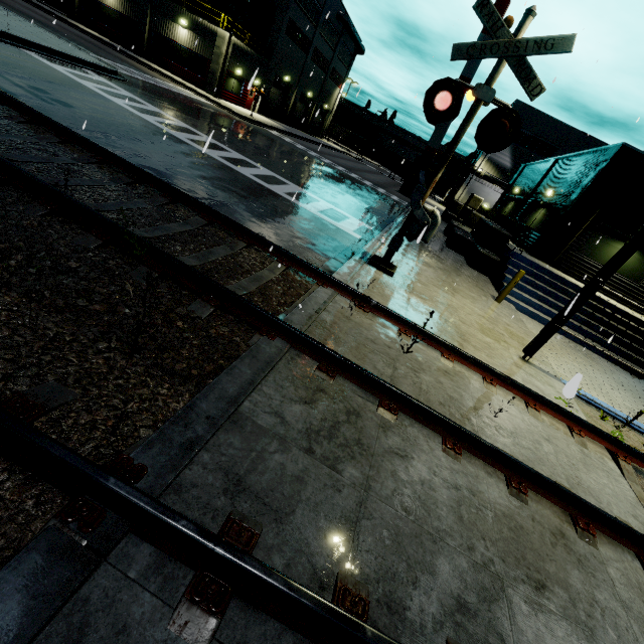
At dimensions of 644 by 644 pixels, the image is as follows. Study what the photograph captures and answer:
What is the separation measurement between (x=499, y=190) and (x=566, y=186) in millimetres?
34384

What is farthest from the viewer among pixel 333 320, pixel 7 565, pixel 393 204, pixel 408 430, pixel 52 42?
pixel 393 204

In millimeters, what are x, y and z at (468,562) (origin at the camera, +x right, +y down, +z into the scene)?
(1142, 1880, 2512)

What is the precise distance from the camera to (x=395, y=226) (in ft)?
45.9

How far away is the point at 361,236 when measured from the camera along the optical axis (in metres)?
10.7

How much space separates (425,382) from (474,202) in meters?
26.2

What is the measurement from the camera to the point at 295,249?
7.29 metres

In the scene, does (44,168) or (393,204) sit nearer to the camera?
(44,168)

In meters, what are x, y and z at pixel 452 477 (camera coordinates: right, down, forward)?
(1.29, 1.54, 3.19)

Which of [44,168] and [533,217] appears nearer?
[44,168]

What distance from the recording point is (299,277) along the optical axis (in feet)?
18.4

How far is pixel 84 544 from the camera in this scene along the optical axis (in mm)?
1649

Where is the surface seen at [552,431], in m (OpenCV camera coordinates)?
(3.52, 1.66, 4.91)

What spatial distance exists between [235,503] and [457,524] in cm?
191

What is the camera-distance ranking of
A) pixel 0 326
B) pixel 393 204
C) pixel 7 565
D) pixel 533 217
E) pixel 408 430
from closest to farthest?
pixel 7 565 < pixel 0 326 < pixel 408 430 < pixel 533 217 < pixel 393 204

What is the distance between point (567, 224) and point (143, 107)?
18.5 metres

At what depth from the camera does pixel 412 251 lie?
37.3ft

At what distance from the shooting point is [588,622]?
100 inches

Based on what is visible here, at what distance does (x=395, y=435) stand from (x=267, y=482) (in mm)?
1531

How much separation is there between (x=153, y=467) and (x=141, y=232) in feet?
11.8

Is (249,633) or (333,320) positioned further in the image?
(333,320)

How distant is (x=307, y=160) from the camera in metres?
22.7

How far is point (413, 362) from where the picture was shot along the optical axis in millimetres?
4758
